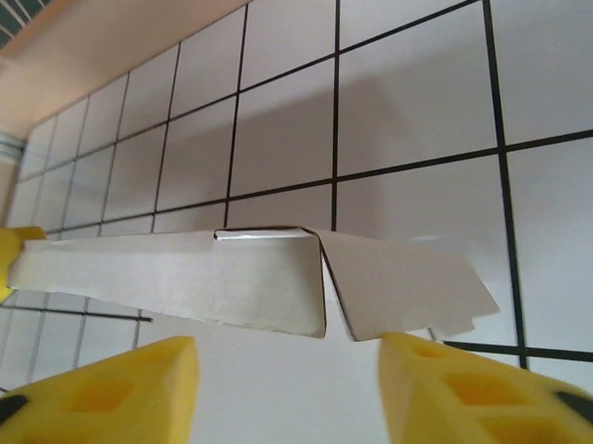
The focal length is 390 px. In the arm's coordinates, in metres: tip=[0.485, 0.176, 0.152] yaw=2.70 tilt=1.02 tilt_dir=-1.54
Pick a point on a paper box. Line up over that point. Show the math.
Paper box: at (256, 277)
Spot straight below the gripper: (446, 363)
Gap right in the picture ≈ -0.011 m
Gap up in the picture ≈ 0.021 m
Picture right, in the arm's axes = (cos(yaw), sin(yaw)) = (cos(2.70), sin(2.70)) = (-0.904, 0.427)
Picture up, in the arm's axes = (-sin(yaw), cos(yaw)) = (-0.427, -0.904)
Move = gap right × picture right + gap up × picture up = -0.011 × (-0.904, 0.427) + 0.021 × (-0.427, -0.904) = (0.001, -0.024) m
Target = tip + move = (0.485, 0.176) + (0.001, -0.024) = (0.486, 0.152) m
Length of the move = √(0.001² + (-0.024)²) = 0.024 m
Lined up before the move (within 0.02 m)? 0.024 ≥ 0.02, so no
